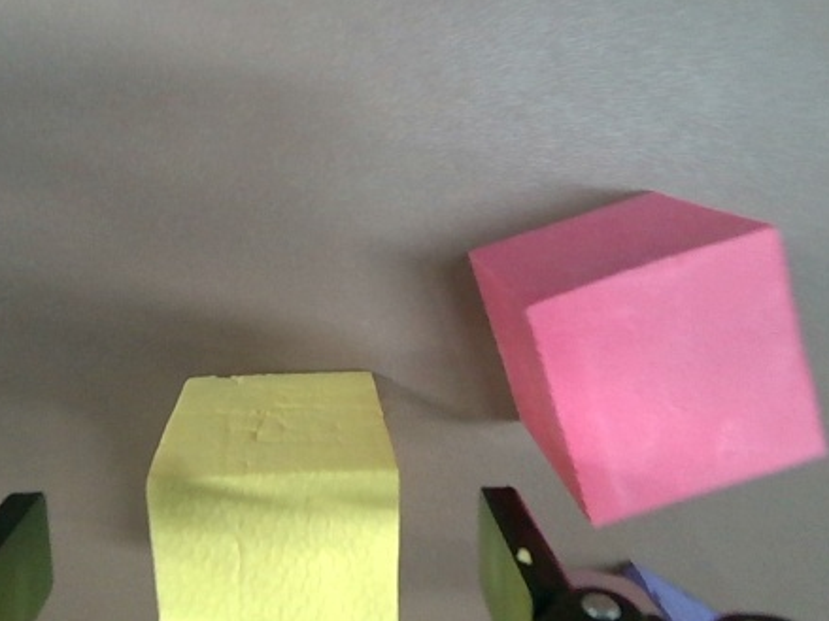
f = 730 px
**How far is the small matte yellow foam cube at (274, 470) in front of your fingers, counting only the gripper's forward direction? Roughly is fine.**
~1 cm

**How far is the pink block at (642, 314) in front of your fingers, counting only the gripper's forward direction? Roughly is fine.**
~1 cm

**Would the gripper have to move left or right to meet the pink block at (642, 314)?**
right

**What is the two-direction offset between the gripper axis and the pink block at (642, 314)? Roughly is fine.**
right: 9 cm and up: 4 cm

